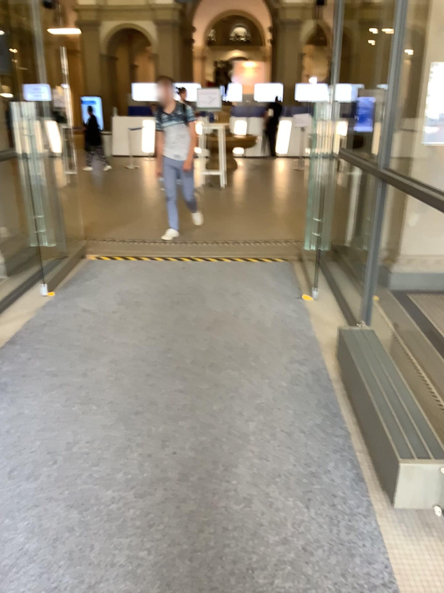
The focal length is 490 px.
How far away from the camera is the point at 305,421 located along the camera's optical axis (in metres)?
2.52

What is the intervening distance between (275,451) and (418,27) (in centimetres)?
336

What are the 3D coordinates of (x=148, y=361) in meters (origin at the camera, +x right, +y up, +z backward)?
(-0.47, -0.42, -3.12)

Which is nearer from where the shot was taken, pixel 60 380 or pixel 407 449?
pixel 407 449

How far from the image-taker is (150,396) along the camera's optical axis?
2.75m

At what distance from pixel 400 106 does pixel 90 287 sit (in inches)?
119

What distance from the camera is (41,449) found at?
91.6 inches

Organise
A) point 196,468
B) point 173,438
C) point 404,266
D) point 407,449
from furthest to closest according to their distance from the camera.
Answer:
point 404,266, point 173,438, point 196,468, point 407,449

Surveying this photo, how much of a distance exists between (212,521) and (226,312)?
208 centimetres

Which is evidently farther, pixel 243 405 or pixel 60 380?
pixel 60 380

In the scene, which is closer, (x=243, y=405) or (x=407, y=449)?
(x=407, y=449)

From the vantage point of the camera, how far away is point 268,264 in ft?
16.3

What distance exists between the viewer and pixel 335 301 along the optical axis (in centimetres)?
405

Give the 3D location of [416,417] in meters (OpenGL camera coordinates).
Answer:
(0.80, -0.51, -2.05)

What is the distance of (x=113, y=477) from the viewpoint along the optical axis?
7.05 feet

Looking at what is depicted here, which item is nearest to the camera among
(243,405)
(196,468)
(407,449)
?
(407,449)

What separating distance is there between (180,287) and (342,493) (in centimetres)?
265

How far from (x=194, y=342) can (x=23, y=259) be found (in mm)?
2226

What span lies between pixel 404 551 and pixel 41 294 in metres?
3.40

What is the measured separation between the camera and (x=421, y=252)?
431 centimetres

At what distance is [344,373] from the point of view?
2.53 m

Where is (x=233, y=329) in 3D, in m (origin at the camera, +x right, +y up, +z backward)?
(0.08, -0.25, -3.58)

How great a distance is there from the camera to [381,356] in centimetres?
255
